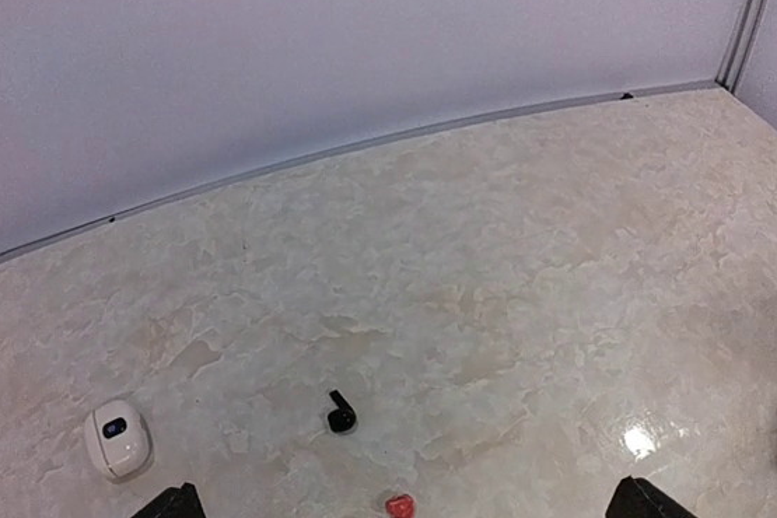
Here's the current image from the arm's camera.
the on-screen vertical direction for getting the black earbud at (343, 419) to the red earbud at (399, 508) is down
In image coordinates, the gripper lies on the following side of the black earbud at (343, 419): right.
